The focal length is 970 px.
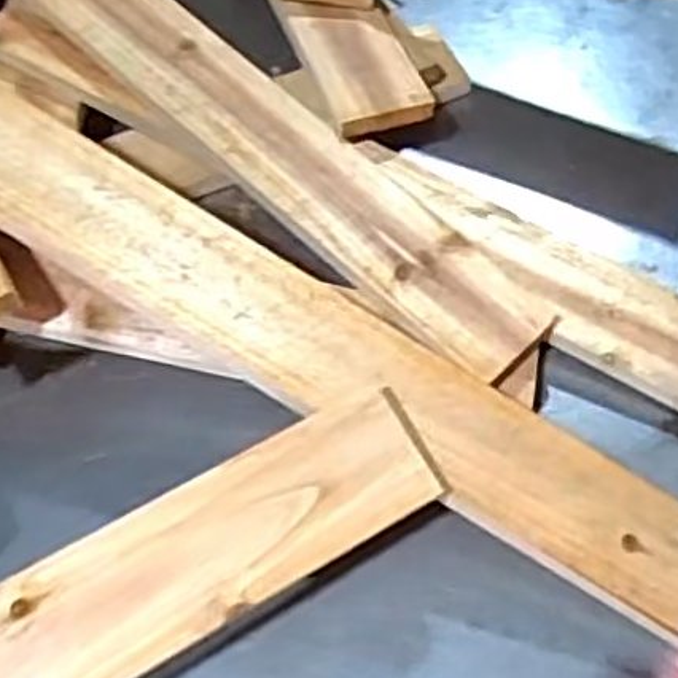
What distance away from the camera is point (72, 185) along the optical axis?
494mm

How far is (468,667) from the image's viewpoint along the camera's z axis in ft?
1.542

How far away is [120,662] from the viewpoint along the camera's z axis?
0.416 meters

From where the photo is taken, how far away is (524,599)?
1.616 ft

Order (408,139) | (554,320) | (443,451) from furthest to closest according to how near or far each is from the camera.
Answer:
(408,139) → (554,320) → (443,451)

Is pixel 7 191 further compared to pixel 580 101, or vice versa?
pixel 580 101

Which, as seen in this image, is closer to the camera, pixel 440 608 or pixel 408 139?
pixel 440 608

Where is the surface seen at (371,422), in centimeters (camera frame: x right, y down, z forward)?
(1.6, 3.7, 44.8)

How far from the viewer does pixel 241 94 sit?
1.865ft

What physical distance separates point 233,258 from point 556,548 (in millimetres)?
209

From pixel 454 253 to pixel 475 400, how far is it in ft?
0.301

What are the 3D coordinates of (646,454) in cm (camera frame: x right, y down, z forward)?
(16.5, 6.2, 50.8)

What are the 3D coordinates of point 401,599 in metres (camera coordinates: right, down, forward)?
(0.033, 0.127, 0.493)

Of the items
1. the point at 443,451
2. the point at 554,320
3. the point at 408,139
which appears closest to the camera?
the point at 443,451

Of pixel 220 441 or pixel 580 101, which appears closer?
pixel 220 441

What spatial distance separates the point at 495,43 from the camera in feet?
2.123

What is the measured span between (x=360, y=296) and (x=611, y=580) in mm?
187

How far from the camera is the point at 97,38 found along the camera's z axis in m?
0.586

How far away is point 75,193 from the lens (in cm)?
49.3

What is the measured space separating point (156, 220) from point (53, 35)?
184 millimetres

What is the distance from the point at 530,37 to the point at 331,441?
359mm

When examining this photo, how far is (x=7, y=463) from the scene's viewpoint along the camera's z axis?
551mm

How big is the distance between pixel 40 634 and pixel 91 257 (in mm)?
166
